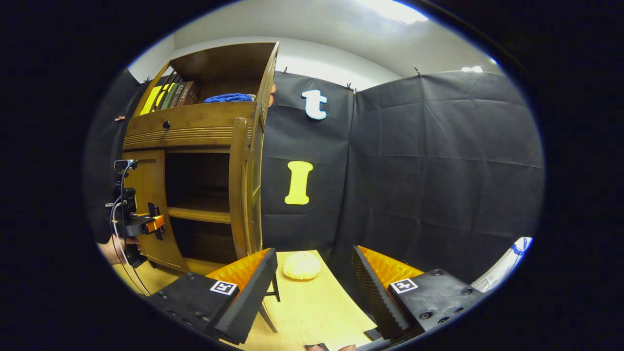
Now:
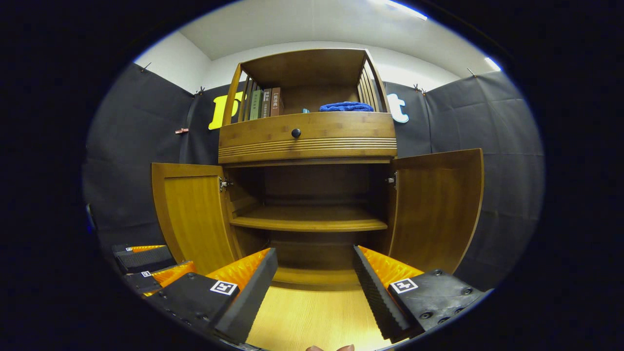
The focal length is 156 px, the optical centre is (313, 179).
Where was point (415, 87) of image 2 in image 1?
[348, 86]
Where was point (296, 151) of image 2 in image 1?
[165, 140]
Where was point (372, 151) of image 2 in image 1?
[223, 140]
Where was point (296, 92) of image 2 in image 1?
[213, 85]
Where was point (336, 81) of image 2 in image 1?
[248, 74]
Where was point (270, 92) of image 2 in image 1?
[184, 86]
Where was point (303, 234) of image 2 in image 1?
[201, 226]
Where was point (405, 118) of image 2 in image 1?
[322, 115]
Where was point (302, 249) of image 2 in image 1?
[200, 241]
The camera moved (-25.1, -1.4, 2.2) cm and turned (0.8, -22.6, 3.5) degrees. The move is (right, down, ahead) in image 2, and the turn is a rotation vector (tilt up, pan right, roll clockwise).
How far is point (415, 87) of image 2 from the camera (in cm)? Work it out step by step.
In image 1: (348, 86)
Lens distortion: too large to triangulate
Depth ≈ 93.8 cm
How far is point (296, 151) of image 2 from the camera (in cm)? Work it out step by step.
In image 1: (165, 140)
Lens distortion: too large to triangulate
Depth ≈ 41.2 cm
